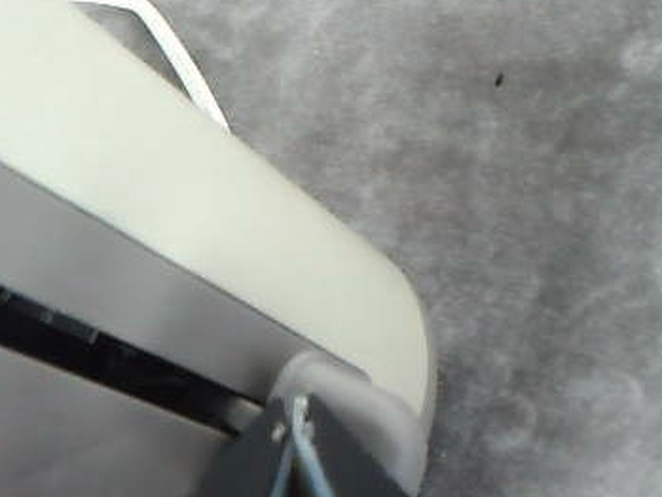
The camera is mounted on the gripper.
<question>The spot at pixel x=556, y=10 and the button near x=342, y=384: distance? Give it in mm. No need to be exact. Just the number.</question>
<answer>149</answer>
<question>Compared with the button near x=342, y=384, is the spot at pixel x=458, y=200 farther from the camera?</question>
<answer>Yep.</answer>
<question>Estimate how far from the lens the spot at pixel x=135, y=224 is. Give it in mm. No need to be exact. Just the number.</question>
<answer>124</answer>
<question>How far is the spot at pixel x=150, y=48 from where the picture was taken? Give it in mm. No need to be exact. Just the number.</question>
<answer>370</answer>
<question>How far is the spot at pixel x=651, y=277 from me, looking through this camera? Give it in mm. No need to be exact. Just the number.</question>
<answer>204</answer>
<question>Estimate, in the real 3D scene, the distance from the spot at pixel x=285, y=461 to the spot at pixel x=458, y=200. Give it in mm. No need to be exact. Just the number.</question>
<answer>147</answer>
